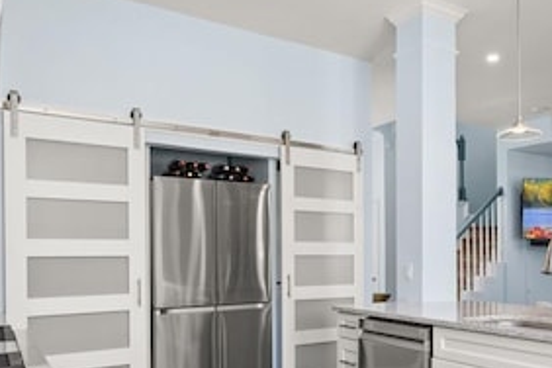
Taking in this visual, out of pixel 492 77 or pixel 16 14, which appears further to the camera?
pixel 492 77

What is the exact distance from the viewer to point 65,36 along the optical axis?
159 inches

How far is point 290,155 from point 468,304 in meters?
1.94

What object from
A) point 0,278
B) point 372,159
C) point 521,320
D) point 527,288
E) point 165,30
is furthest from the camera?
point 527,288

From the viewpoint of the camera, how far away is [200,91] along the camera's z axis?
440cm

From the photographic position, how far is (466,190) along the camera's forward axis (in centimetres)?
821

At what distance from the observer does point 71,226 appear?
387 centimetres

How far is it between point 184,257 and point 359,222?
153 cm

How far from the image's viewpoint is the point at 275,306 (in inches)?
178

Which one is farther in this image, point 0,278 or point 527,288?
point 527,288

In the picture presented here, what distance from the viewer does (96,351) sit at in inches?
150

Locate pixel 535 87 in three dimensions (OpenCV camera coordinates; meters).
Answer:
(2.83, -1.05, 5.76)

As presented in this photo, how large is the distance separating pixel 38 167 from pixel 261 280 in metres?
1.75

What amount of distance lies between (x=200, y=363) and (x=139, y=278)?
79cm

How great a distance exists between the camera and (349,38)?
465 centimetres

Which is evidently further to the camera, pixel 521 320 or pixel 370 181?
pixel 370 181

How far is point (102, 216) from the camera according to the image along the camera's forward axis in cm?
397

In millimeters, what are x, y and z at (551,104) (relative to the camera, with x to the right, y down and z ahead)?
(3350, -965, 6368)

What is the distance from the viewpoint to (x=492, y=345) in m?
2.33

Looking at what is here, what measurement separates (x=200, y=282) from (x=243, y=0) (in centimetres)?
206

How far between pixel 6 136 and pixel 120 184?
27.5 inches

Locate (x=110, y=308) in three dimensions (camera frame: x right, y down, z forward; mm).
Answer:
(-1101, 873, 3894)

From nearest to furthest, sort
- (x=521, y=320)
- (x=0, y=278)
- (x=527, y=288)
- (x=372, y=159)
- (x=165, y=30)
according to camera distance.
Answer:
(x=521, y=320) < (x=0, y=278) < (x=165, y=30) < (x=372, y=159) < (x=527, y=288)
